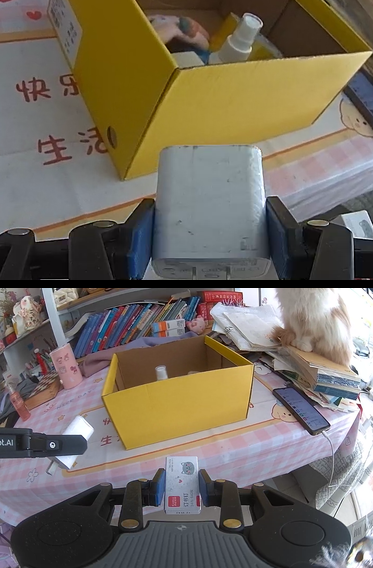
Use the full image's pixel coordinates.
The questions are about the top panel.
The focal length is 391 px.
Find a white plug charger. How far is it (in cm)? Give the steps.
Position in the image: (210, 201)
Opposite edges: (209, 145), (211, 278)
Size in the image = sqrt((211 - 209)^2 + (278 - 145)^2) = 133 px
Real size ≈ 4.8 cm
Depth = focal length * real size / size in the image = 391 * 4.8 / 133 = 14.1 cm
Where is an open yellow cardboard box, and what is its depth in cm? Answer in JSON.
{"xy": [239, 102], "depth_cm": 28.6}
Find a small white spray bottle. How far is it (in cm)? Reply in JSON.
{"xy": [239, 42], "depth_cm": 29.3}
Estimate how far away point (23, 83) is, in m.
0.307
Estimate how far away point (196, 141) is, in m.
0.301
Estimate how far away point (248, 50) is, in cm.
29.8
